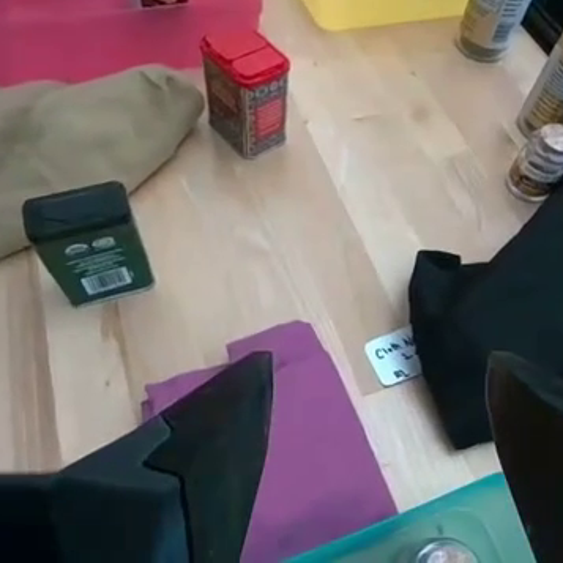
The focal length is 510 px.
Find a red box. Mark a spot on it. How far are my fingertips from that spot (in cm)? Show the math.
Where the fingertips would meet: pixel (381, 368), depth ≈ 10.9 cm
Red box: pixel (245, 92), depth ≈ 37.9 cm
Ahead = object depth - fingertip depth = 37.9 - 10.9 = 27.0 cm
Right of the fingertips ≈ -7.5 cm
Down from the fingertips ≈ -15.9 cm
Straight-line distance = √(ahead² + right² + down²) = √(27.0² + (-7.5)² + (-15.9)²) = 32.2 cm
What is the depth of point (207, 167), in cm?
42.9
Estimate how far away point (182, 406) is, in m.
0.077
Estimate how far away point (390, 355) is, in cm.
35.9
